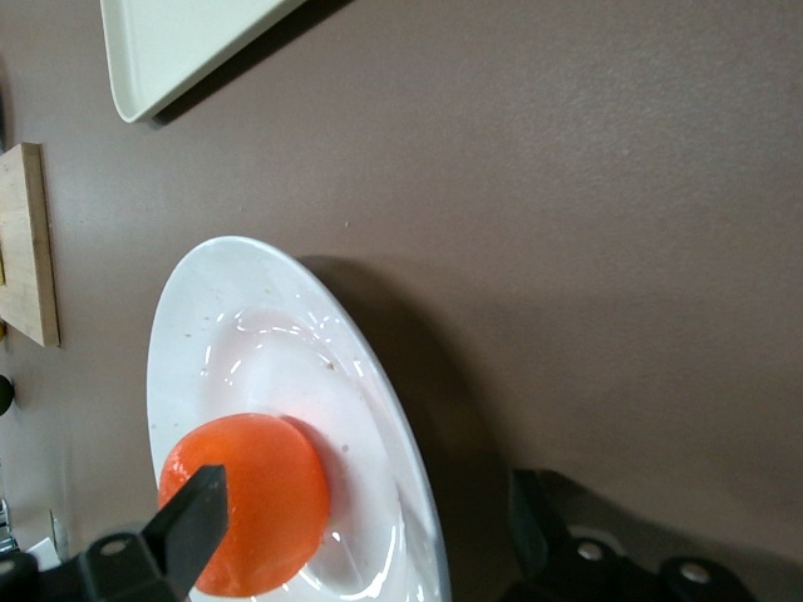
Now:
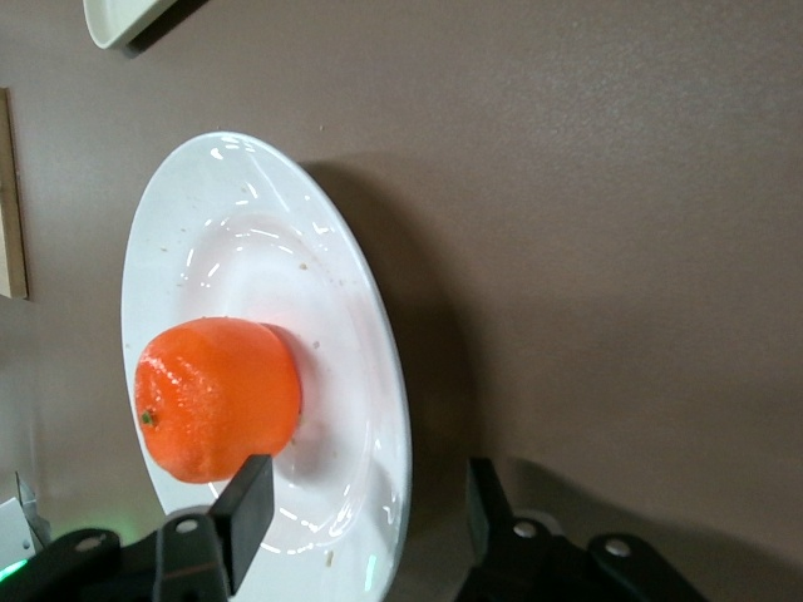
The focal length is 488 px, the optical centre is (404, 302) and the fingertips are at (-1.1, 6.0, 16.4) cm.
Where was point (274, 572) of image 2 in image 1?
out of view
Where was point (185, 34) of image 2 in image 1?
[208, 112]
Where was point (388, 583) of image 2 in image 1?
out of view
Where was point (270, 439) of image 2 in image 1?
[298, 554]
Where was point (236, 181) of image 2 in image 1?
[253, 279]
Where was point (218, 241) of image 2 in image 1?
[241, 336]
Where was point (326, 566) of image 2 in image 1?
out of view
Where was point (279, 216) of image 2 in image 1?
[297, 316]
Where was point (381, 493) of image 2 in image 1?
out of view
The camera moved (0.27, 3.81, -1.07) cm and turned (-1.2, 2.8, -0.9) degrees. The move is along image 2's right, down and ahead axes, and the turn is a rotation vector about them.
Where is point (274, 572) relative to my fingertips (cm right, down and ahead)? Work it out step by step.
Same point in image 1: out of view, so can't triangulate
Depth ≈ 23.5 cm
Right of the camera ≈ -6.4 cm
Down from the camera ≈ 13.2 cm
From the fingertips = (right, down, depth) − fingertips = (-6.4, 13.2, 23.5) − (-1.1, 6.0, 16.4) = (-5.3, 7.2, 7.1) cm
Would the fingertips close on that exact spot? no
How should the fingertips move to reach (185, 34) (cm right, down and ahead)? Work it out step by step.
Same point in image 1: (208, 112)
Lens distortion: small
Corrected for the turn = (208, 112) rotated by (1.2, -2.8, 0.9) degrees = (181, 93)
Disparity in y = 93 − 34 = 59 px
Pixels from centre = 93 − 302 = -209 px
Depth = (focal length × move down − pixels from centre × move ahead) / disparity = (488 × 3.81 − (-209) × (-1.07)) / 59 = (1859.28 − 223.63) / 59 = 1635.65 / 59 = 27.7 cm
Right of the camera ≈ -12.7 cm
Down from the camera ≈ -15.4 cm
From the fingertips = (right, down, depth) − fingertips = (-12.7, -15.4, 27.7) − (-1.1, 6.0, 16.4) = (-11.6, -21.4, 11.3) cm
Would the fingertips close on that exact spot? no
